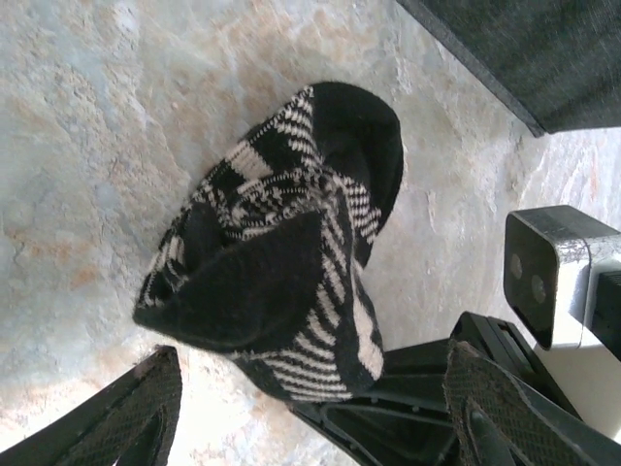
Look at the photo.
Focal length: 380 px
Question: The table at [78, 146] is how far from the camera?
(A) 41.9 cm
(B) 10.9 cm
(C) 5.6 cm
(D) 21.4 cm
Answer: (B)

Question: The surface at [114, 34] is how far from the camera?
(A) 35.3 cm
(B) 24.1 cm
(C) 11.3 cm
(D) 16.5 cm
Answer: (C)

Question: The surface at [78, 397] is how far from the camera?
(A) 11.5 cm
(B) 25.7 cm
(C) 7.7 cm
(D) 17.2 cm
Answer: (A)

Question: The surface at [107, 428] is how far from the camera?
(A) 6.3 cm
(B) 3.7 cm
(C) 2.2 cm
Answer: (A)

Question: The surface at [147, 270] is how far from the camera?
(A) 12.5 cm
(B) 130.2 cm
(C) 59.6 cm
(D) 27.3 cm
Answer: (A)

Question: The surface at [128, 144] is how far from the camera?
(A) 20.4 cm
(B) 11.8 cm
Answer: (B)

